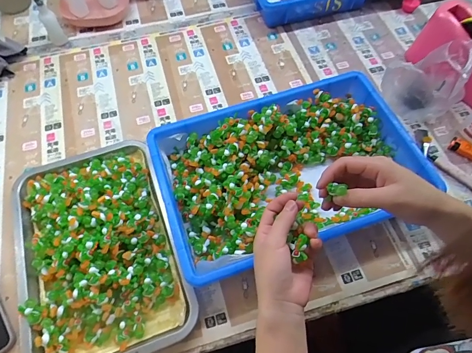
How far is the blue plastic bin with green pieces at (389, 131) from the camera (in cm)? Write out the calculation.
Edges: (167, 218), (412, 136)
Physical span ≈ 38.6 cm
Span in pixels = √((412 - 167)² + (218 - 136)²) = 258 px
Focal length ≈ 330 px
Distance = focal length · physical span / span in pixels = 330 · 38.6 / 258 = 49.4 cm
